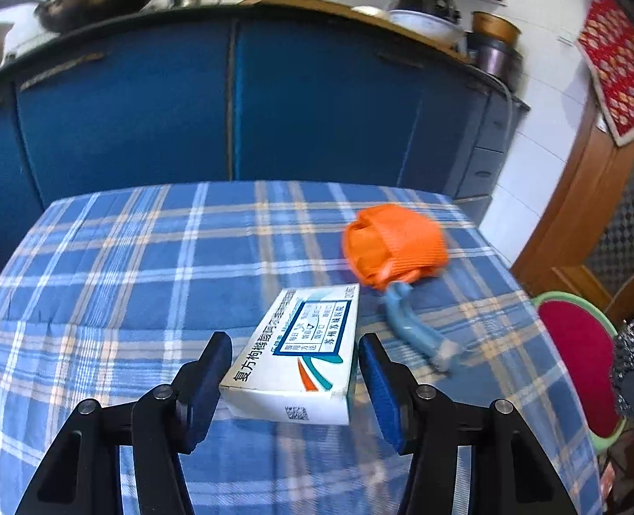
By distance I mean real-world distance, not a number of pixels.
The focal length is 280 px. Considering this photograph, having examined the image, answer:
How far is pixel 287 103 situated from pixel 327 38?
6.10 inches

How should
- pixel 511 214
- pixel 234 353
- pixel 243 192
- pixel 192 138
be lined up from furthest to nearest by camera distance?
pixel 511 214, pixel 192 138, pixel 243 192, pixel 234 353

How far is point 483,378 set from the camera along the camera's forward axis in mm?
154

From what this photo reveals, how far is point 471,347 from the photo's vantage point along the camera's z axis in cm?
17.3

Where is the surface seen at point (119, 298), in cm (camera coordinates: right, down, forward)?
(-14.6, 3.0, 16.4)

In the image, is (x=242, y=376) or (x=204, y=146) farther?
(x=204, y=146)

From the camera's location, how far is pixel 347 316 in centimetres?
13.0

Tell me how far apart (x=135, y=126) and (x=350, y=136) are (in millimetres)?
434

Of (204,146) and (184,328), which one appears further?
(204,146)

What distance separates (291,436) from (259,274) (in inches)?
4.69

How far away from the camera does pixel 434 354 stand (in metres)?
0.16

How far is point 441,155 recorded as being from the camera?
0.78m

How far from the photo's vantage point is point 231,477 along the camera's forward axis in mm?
98

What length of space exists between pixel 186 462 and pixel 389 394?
108 millimetres

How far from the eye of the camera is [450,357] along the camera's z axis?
0.493ft

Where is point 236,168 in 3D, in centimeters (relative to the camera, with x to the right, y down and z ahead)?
(-15.2, -17.1, 49.0)

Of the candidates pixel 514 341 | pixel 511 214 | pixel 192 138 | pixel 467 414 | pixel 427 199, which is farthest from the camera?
pixel 511 214

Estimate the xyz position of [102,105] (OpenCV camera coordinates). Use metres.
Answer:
(-0.325, -0.242, 0.279)

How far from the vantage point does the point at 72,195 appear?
33.1 centimetres

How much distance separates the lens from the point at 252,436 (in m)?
0.12

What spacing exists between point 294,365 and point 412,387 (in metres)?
0.05

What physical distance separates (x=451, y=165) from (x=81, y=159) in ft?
3.32
